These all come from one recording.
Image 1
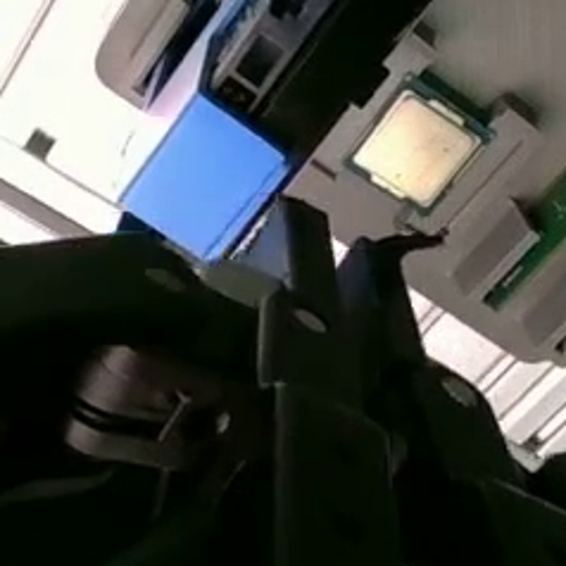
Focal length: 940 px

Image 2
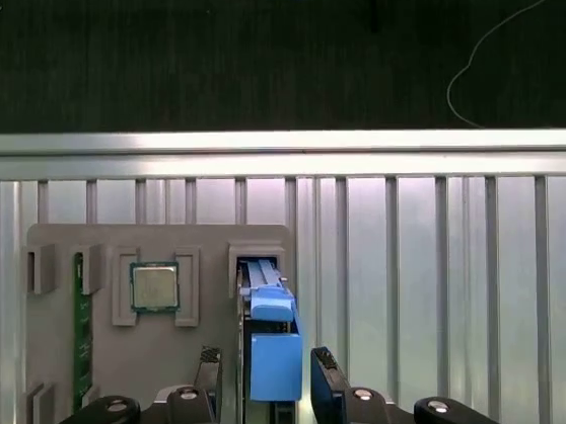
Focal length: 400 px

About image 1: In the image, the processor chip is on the right.
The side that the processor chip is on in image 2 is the left.
